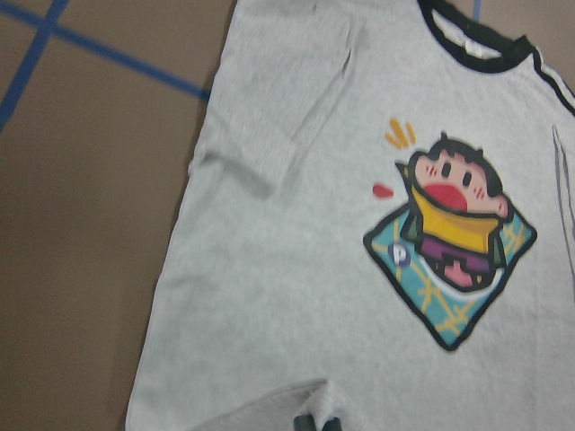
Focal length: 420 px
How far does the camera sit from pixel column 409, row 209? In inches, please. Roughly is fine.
16 in
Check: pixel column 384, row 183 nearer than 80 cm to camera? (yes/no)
yes
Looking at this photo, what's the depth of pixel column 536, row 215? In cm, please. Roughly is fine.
47 cm
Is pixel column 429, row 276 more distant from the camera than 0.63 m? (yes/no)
no
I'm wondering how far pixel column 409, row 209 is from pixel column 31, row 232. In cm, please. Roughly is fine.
32 cm
